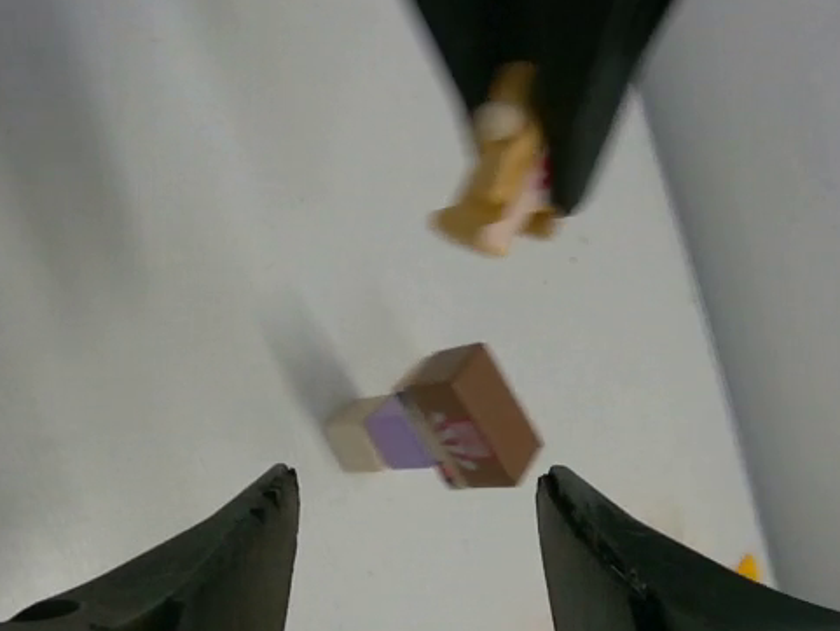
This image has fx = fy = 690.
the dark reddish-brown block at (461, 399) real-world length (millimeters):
65
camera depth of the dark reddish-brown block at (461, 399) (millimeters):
284
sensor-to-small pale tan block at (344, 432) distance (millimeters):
344
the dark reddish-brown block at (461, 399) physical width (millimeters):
40
